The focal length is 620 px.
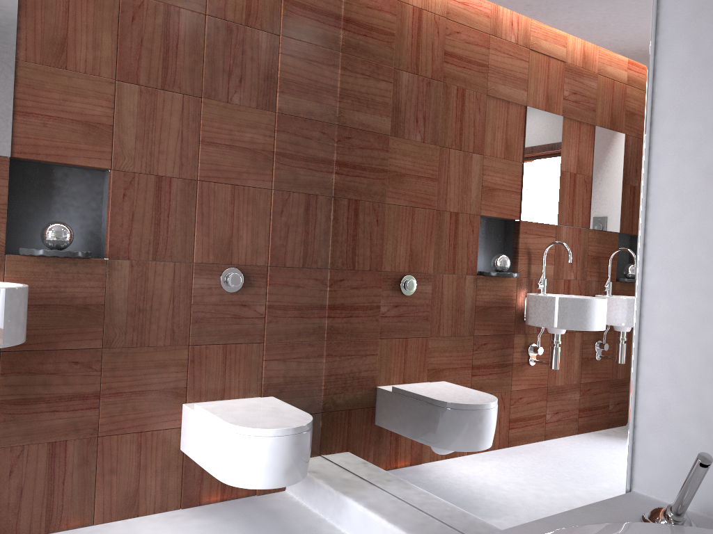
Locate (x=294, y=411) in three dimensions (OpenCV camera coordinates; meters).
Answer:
(-0.22, 0.52, 2.23)

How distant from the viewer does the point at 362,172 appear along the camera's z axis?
2.54 metres

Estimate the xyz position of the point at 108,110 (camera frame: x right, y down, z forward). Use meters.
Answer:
(-0.88, -0.55, 2.18)

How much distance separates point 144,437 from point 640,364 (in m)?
1.72

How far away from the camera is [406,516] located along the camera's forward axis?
2.11 m

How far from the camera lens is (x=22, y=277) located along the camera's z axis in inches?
80.5

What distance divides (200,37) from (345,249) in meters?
1.01

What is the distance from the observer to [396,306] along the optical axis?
91.3 inches

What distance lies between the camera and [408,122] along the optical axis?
2.30 meters

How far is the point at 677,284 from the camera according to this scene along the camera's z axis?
148cm

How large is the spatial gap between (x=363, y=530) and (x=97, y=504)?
95 centimetres

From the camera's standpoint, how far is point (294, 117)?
2589 mm

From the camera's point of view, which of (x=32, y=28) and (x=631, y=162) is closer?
(x=631, y=162)

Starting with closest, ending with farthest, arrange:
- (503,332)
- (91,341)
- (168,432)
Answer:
(503,332) < (91,341) < (168,432)

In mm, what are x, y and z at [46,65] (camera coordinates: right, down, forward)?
(-1036, -675, 2067)

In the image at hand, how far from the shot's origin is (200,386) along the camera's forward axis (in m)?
2.40

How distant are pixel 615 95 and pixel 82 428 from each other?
200cm

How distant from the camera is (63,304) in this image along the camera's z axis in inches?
83.4

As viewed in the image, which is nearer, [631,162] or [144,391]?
[631,162]

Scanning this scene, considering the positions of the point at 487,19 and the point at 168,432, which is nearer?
the point at 487,19

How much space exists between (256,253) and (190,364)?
51 cm

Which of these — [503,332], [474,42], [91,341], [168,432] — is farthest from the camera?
[168,432]

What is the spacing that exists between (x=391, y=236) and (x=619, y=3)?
109 centimetres
